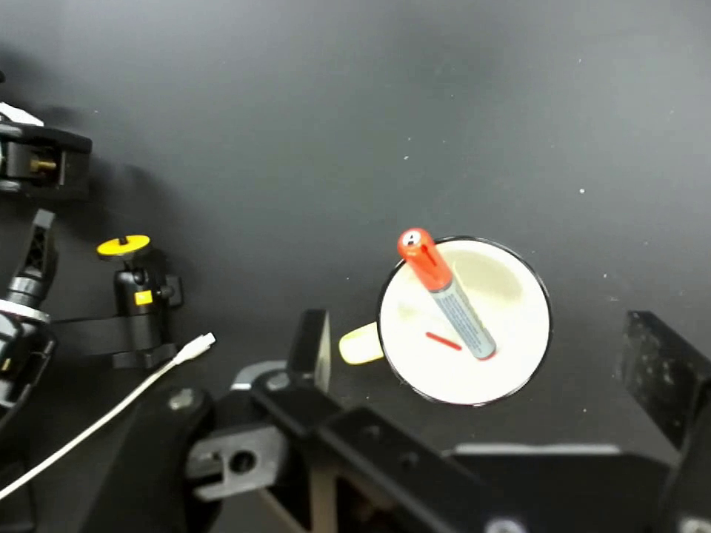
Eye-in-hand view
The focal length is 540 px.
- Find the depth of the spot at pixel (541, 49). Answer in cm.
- around 36.1 cm
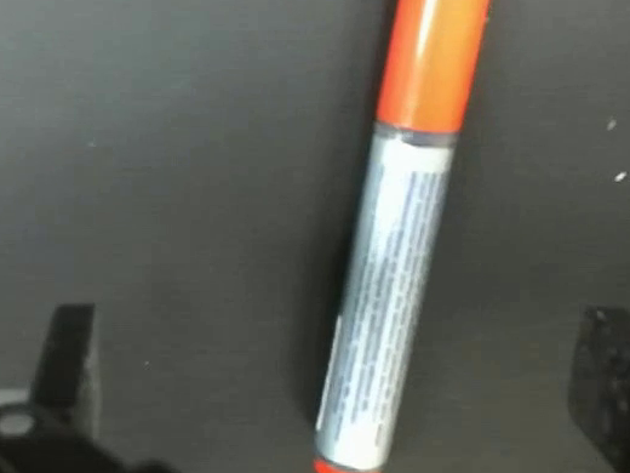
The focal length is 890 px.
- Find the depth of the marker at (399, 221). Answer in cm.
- around 20.2 cm
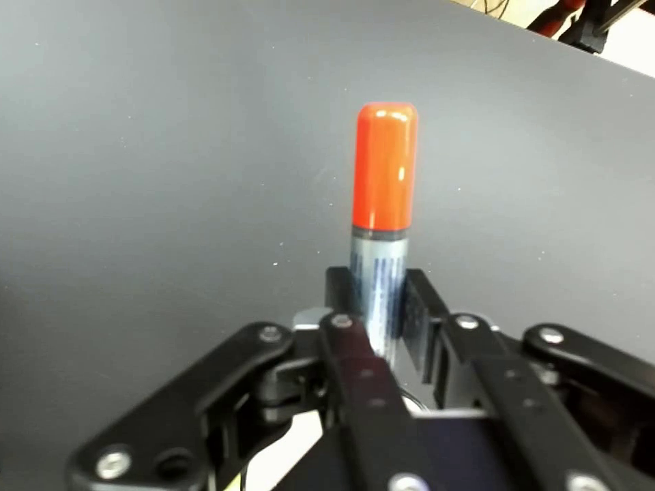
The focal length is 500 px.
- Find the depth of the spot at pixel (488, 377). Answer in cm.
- around 10.1 cm
